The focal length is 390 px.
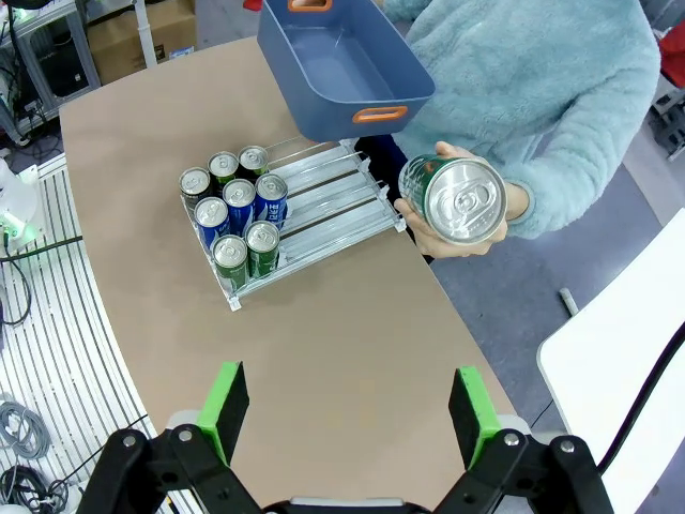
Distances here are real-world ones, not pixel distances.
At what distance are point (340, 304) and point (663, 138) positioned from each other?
12.946 ft

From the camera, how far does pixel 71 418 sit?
2.063ft

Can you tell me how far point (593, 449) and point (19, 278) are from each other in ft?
4.628

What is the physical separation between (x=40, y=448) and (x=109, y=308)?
0.386 m

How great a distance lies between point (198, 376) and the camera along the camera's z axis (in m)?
0.602

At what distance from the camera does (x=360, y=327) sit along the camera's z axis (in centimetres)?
68.4

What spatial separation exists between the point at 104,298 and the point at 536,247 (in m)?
2.029

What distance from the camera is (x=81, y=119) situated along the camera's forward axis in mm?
728

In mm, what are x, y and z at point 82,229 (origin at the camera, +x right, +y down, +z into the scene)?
(-515, -72, 646)

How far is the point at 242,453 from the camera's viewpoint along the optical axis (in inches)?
22.49

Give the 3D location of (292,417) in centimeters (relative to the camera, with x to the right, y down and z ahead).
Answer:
(-8.2, 25.2, 60.8)

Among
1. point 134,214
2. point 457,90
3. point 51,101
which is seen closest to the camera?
point 457,90

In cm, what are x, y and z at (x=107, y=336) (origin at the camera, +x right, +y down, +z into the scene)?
(-49.4, 14.9, 70.1)

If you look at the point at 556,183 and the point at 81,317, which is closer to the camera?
the point at 556,183

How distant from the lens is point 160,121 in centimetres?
76.3

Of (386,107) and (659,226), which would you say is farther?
(659,226)

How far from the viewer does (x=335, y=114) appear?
464mm

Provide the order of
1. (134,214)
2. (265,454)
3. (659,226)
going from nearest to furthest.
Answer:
(265,454), (134,214), (659,226)

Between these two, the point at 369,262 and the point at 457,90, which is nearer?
the point at 457,90

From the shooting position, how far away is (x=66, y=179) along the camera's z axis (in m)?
0.802

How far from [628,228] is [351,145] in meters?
2.446

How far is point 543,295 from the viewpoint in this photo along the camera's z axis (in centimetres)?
185.2

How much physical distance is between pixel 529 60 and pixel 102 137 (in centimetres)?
87.0
